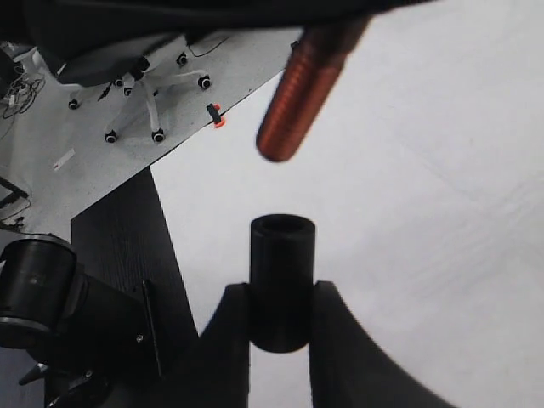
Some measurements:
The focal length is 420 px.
depth reading for the surface at (x=494, y=159): 16 in.
larger camera distance the black sleeve at (x=281, y=251) or the surface at (x=36, y=152): The surface at (x=36, y=152).
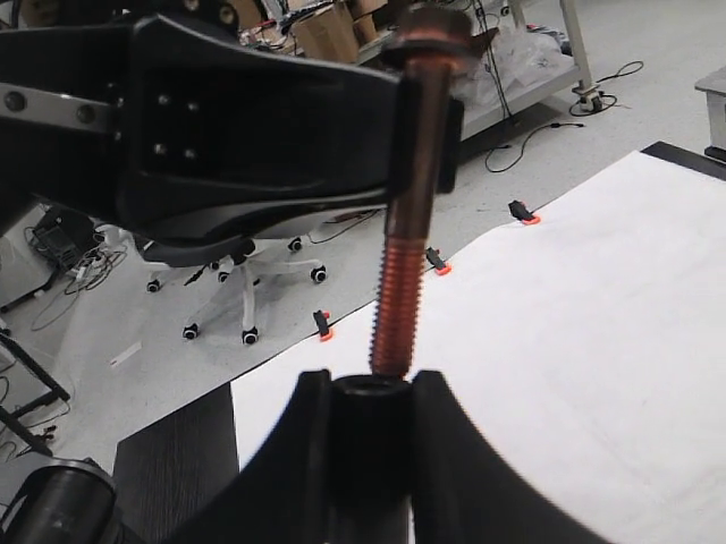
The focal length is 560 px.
depth reading for the surface at (x=623, y=503): 15 in.
larger camera distance the surface at (x=250, y=263) or the black held sleeve at (x=373, y=409): The surface at (x=250, y=263).
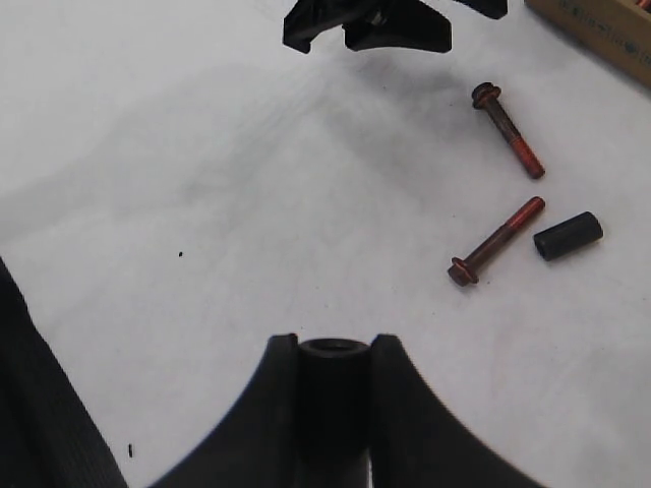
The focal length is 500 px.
depth reading for the surface at (x=233, y=317): 14 in.
larger camera distance the surface at (x=11, y=182) or the black sleeve at (x=334, y=399): The surface at (x=11, y=182).
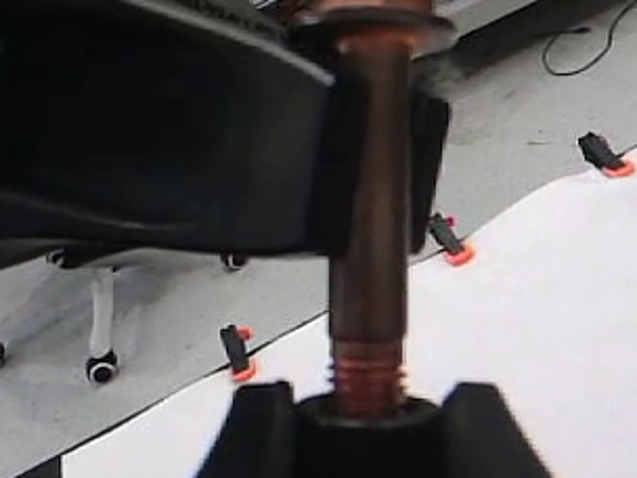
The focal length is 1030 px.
depth reading for the surface at (x=47, y=206): 5 in.
larger camera distance the surface at (x=93, y=376) or the held bolt at (x=371, y=219): The surface at (x=93, y=376).
